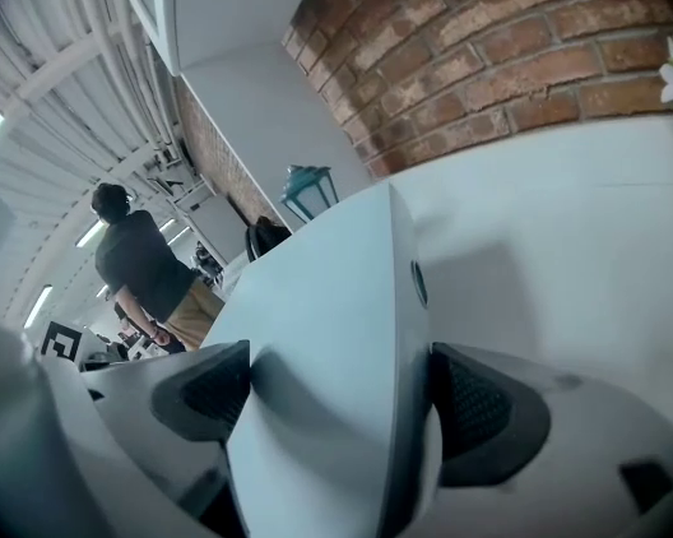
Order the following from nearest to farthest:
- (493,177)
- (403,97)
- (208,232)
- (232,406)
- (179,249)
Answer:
(232,406), (493,177), (403,97), (208,232), (179,249)

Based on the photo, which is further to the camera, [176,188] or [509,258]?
[176,188]

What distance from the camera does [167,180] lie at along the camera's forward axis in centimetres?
261.5

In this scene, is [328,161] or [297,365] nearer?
[297,365]

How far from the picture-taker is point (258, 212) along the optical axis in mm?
1795

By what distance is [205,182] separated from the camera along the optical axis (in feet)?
8.39

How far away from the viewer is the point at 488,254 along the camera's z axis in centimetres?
16.5

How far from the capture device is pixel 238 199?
2.03 metres

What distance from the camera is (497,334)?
12.8 centimetres

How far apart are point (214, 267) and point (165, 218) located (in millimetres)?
2053

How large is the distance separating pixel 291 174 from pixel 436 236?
0.21m

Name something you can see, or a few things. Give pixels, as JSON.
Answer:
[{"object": "slab", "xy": [321, 316]}]

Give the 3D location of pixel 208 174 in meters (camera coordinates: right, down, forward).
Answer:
(-1.923, -1.392, 2.351)

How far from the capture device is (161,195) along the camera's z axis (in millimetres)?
3079

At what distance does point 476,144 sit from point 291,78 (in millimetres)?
416

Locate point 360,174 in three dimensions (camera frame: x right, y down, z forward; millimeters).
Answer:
(58, -230, 432)

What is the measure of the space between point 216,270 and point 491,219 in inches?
132.09

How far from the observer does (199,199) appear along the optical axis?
2.52m
